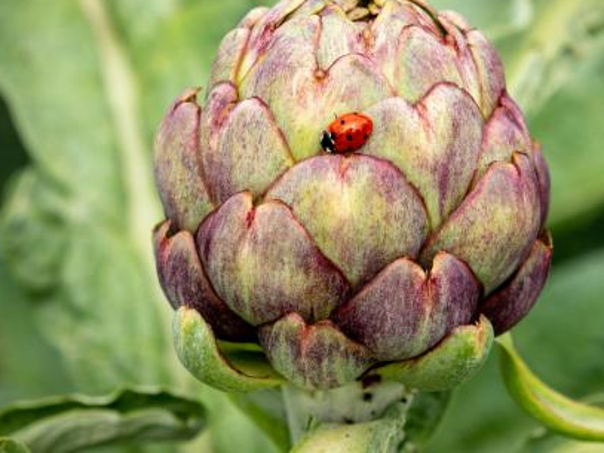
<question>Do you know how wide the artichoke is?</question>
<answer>approximately 6.8 centimetres</answer>
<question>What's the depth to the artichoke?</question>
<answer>approximately 30.9 centimetres</answer>
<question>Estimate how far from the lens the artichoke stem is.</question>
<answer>approximately 34.5 centimetres</answer>
